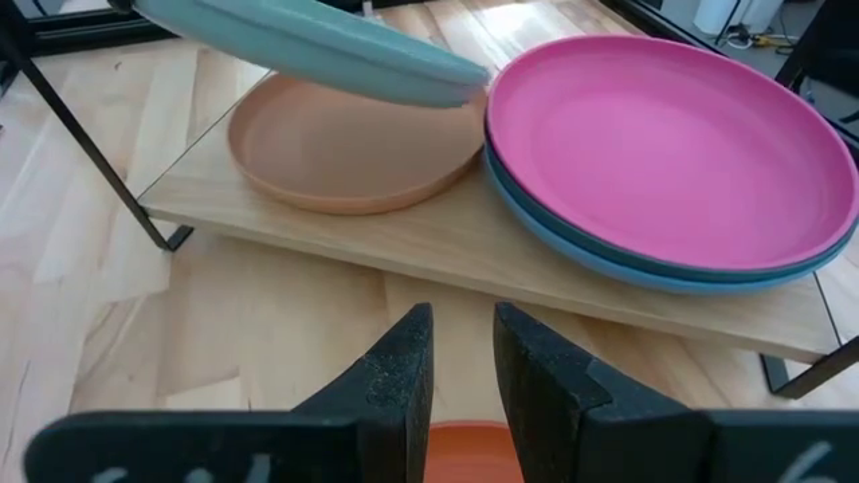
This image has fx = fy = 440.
remaining fingertip advance to the tan plate at x=353, y=154 (centimetres)? Leave out the unit. Answer: 22.2
fingertips to the orange plate at x=470, y=450, forward component along the gripper's pointing direction only (centimetres)? Leave out the unit. Answer: 7.9
How far forward must the end effector still travel before its fingertips draw even with the blue plate at x=642, y=279 (centimetres)? Leave out the unit. Answer: 8.9
